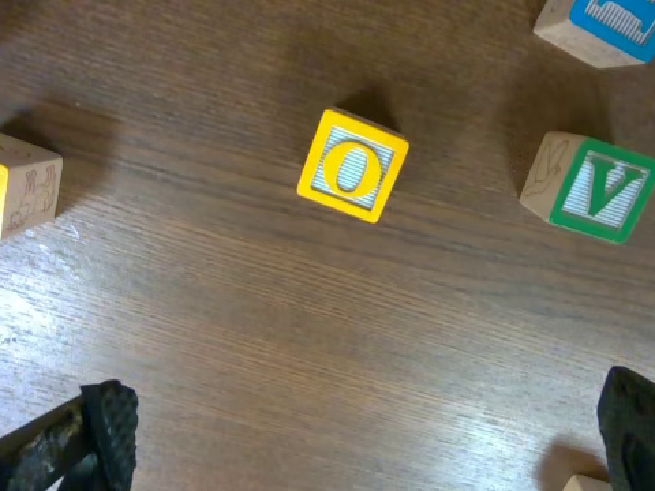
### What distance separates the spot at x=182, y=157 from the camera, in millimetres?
About 184 mm.

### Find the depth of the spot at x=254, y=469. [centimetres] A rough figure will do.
About 23 cm.

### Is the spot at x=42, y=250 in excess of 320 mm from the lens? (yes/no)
No.

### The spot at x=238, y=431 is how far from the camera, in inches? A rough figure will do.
About 9 in.

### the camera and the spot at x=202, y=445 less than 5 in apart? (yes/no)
No.

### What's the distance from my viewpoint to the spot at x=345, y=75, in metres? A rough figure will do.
About 0.17 m.

